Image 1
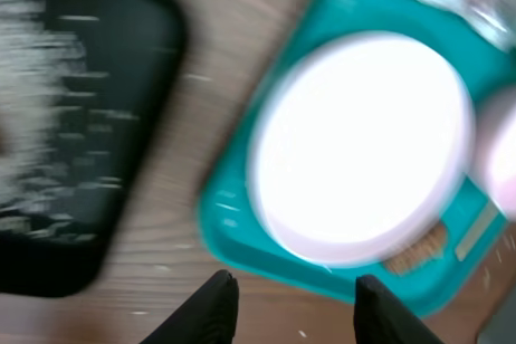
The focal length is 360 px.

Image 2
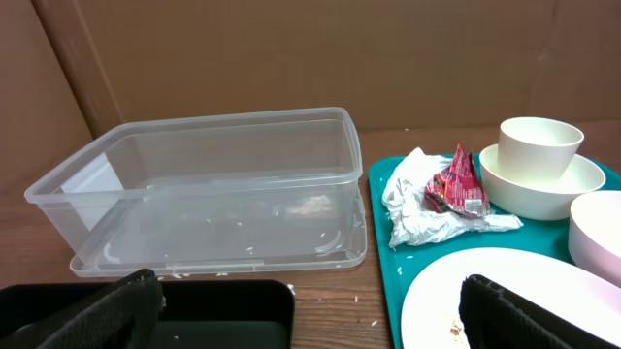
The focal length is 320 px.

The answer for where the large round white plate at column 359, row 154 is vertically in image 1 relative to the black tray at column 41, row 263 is up.
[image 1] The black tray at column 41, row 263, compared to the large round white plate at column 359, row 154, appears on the left side in the image.
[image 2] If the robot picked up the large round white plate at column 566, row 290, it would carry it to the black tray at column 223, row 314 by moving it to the left in the frame.
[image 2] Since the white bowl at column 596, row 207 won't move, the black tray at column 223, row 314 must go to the right in the image to meet it.
